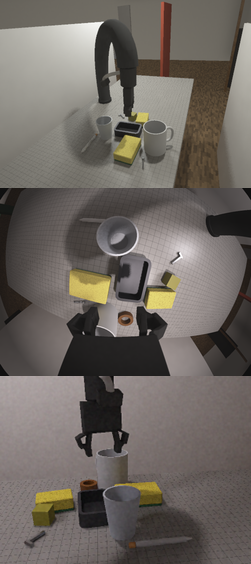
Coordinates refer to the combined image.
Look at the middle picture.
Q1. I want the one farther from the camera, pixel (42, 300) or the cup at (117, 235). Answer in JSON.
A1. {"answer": "pixel (42, 300)"}

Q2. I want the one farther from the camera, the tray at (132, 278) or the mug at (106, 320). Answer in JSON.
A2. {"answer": "tray"}

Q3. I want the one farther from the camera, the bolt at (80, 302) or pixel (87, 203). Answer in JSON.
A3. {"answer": "bolt at (80, 302)"}

